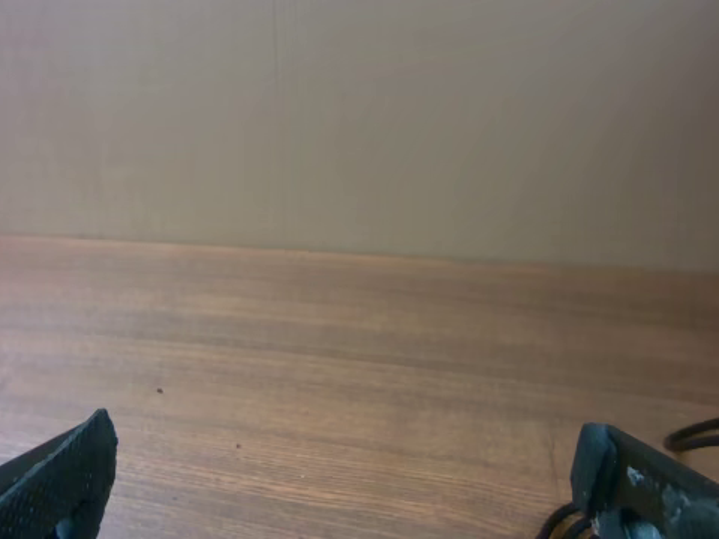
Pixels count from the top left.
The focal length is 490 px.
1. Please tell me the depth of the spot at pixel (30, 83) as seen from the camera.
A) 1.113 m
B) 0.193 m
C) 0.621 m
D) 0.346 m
C
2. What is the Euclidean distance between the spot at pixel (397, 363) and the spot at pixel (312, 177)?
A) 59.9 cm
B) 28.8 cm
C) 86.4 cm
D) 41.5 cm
B
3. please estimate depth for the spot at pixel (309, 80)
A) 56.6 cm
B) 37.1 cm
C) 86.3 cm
A
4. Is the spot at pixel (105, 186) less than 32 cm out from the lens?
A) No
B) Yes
A
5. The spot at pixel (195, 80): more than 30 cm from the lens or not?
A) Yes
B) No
A
